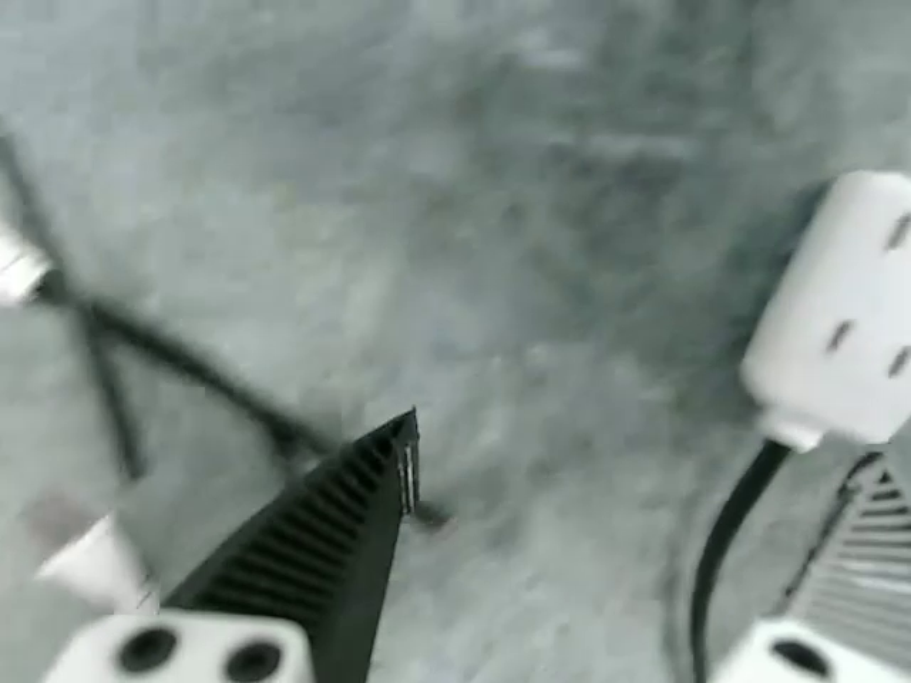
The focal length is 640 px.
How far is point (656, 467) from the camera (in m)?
0.15
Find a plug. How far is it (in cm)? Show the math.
Pixel: (827, 362)
Edges: (826, 195), (826, 431)
Span in the image = 431 - 195 = 236 px
Real span ≈ 4.6 cm
Distance = focal length · real span / span in the image = 640 · 4.6 / 236 = 12.5 cm
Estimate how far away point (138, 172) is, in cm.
15.5
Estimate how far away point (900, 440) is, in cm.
14.3
